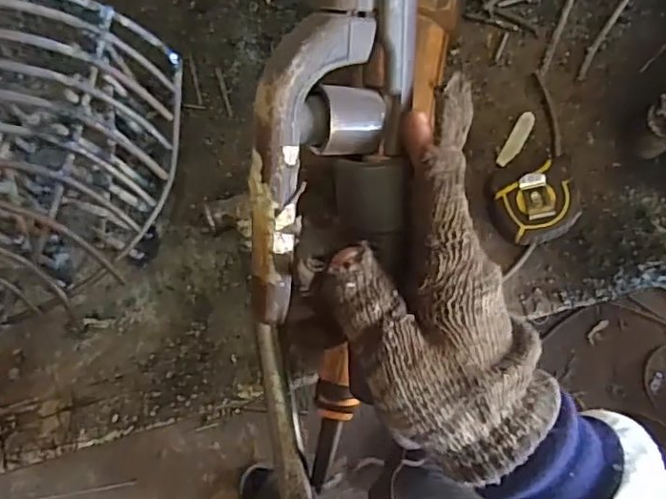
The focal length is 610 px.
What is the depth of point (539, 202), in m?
0.428
